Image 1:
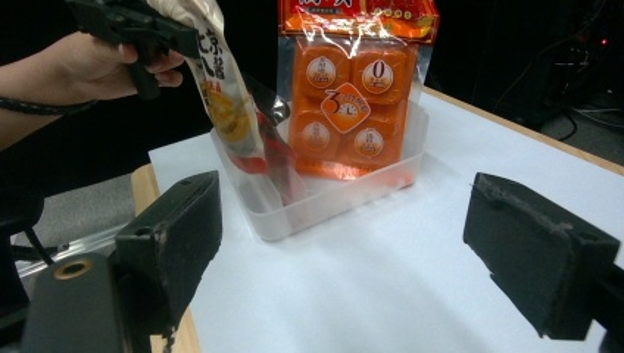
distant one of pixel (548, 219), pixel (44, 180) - Pixel (44, 180).
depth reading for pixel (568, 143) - 145.2 centimeters.
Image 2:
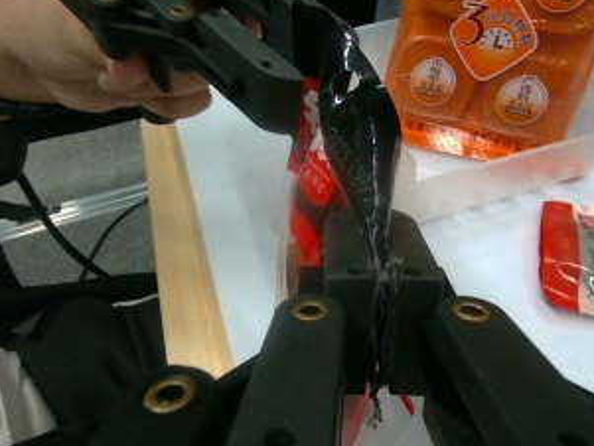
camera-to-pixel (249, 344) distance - 26.4 centimeters.
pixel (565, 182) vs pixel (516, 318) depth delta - 6.8 centimeters.
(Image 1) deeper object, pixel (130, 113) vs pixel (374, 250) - Pixel (130, 113).
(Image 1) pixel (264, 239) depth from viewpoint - 35.4 centimeters.
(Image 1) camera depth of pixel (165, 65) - 31.8 centimeters.
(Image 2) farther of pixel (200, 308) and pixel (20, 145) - Pixel (20, 145).
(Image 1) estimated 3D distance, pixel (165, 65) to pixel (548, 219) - 34.0 centimeters.
